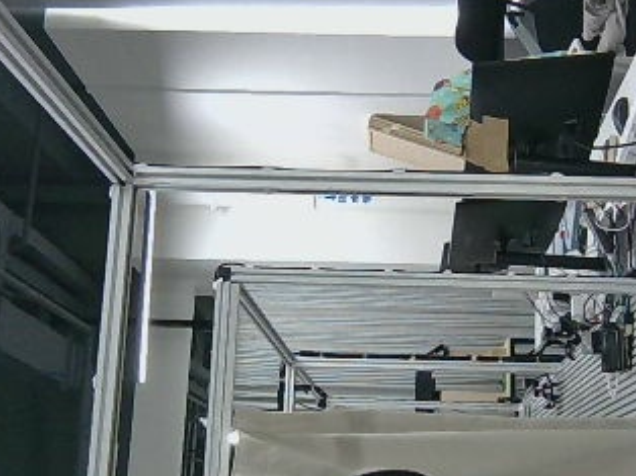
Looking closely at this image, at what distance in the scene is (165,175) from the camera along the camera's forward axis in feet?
4.861

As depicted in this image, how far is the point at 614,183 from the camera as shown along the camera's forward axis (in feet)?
4.570

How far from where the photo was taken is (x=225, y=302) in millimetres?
2076

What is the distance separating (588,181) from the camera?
4.586ft

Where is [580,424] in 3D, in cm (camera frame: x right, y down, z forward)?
(54.1, 38.3, 187.3)

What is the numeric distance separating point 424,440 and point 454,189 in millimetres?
689

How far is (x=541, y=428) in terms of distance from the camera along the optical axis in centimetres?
188.3

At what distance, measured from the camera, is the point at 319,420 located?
6.367 ft

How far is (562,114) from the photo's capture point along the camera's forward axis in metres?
2.239

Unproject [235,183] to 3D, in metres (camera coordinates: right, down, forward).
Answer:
(-0.125, -0.083, 1.478)

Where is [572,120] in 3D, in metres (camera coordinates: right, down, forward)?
(0.613, -0.284, 2.254)

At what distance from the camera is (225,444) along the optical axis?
6.428 ft

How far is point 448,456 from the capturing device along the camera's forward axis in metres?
1.886
